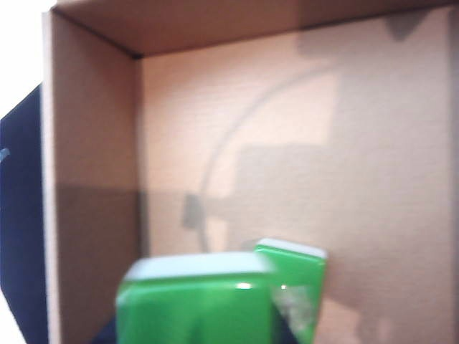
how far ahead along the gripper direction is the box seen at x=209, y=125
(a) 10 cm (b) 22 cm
(a) 10 cm
